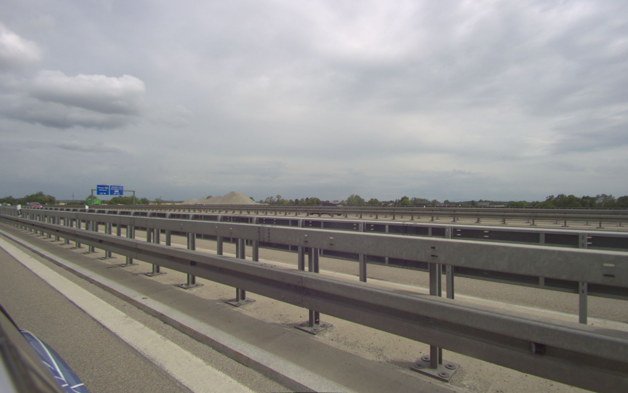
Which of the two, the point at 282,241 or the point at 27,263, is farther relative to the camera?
the point at 282,241

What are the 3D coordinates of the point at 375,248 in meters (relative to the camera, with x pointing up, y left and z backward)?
(-1.65, -2.15, -10.52)

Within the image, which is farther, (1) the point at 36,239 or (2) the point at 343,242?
(1) the point at 36,239

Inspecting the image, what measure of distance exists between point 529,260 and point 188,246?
10296mm

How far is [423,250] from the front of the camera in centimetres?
995

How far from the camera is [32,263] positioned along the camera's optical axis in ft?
26.6

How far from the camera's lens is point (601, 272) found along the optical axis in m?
6.65

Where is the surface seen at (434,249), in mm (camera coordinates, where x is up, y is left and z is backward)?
(-1615, -3834, -9989)

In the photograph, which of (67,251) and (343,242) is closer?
(67,251)

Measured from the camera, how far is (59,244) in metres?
11.1

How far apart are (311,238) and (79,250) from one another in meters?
7.78

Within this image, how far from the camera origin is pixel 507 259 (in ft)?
26.9

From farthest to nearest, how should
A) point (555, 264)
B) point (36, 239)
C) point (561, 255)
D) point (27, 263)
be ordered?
point (36, 239), point (27, 263), point (555, 264), point (561, 255)

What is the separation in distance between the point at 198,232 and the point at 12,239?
7.29m

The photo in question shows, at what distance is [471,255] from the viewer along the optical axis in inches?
348

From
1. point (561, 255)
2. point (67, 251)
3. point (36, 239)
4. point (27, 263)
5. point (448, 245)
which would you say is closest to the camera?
point (561, 255)

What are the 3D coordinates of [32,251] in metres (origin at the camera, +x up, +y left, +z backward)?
(-1.63, 8.22, -9.71)

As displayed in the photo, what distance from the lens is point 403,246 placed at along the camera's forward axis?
1072 cm

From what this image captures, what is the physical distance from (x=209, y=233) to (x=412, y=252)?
398 inches

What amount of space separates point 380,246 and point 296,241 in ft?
11.4

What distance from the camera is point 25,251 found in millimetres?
10236

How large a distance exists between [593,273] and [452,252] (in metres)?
3.35

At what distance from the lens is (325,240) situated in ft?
41.7
